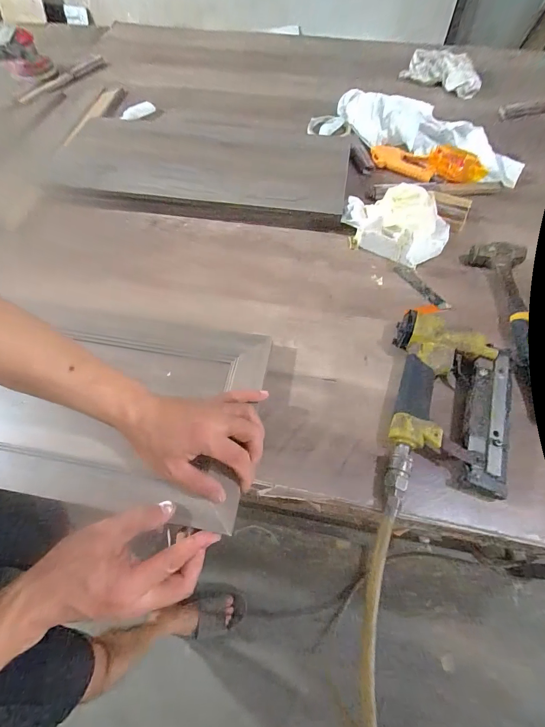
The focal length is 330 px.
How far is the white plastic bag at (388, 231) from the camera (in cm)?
52.3
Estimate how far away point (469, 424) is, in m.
0.358
